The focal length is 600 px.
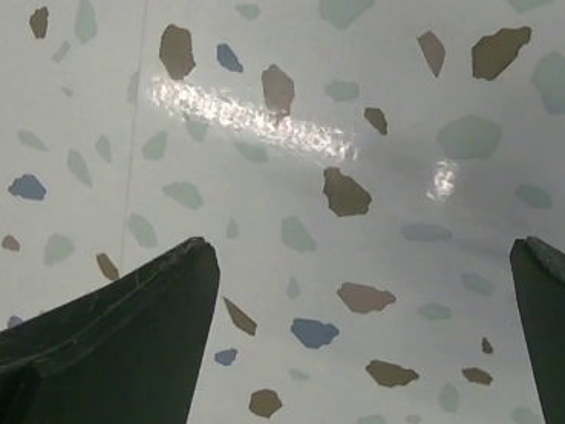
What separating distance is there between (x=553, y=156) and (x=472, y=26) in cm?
4.6

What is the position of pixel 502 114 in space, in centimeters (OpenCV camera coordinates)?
(6.6, -2.9, 17.4)

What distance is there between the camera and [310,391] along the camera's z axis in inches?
9.34

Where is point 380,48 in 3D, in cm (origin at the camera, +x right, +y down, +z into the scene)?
(3.1, -5.1, 18.4)

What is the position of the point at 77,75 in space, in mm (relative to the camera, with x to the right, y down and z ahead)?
(-77, -52, 238)

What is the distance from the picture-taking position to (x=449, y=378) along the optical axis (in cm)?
21.0

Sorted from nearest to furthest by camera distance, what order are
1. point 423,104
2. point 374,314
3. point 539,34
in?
point 539,34 < point 423,104 < point 374,314

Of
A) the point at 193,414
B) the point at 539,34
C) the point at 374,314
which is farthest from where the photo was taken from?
the point at 193,414

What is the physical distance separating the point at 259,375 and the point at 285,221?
0.068 metres

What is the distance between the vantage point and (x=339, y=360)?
227 millimetres

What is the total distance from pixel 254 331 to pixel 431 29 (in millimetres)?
132

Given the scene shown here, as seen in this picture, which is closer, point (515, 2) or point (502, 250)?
point (515, 2)

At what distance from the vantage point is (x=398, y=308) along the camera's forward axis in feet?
0.687

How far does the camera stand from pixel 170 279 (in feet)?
0.400

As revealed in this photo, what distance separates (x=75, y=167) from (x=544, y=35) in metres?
0.183

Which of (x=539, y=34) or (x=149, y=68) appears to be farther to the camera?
(x=149, y=68)

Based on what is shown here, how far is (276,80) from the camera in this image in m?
0.203

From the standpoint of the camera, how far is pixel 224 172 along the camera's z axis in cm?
22.3

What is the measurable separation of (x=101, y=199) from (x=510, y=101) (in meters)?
0.163

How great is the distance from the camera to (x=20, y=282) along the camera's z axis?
0.940ft

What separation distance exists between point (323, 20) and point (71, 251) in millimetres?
149

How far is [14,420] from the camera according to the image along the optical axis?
0.073 metres

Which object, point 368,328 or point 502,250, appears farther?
point 368,328
